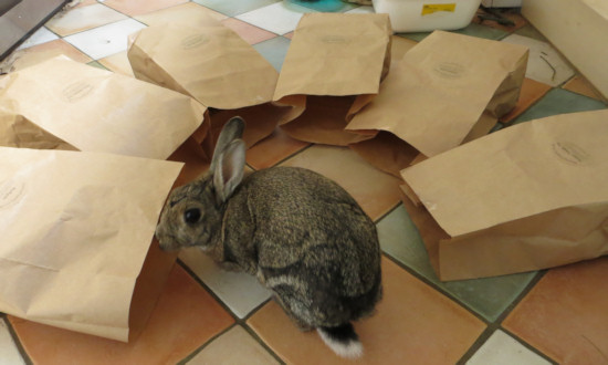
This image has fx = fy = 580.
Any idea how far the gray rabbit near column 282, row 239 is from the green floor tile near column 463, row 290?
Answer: 26.4 cm
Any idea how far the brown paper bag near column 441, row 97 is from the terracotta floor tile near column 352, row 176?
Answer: 19.3 cm
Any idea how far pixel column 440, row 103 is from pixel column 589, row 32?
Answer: 42.7 cm
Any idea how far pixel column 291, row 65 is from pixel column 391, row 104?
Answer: 19.1 cm
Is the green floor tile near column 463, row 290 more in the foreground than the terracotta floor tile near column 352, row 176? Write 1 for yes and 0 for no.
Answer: 1
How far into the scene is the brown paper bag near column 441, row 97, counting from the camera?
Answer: 92.9 cm
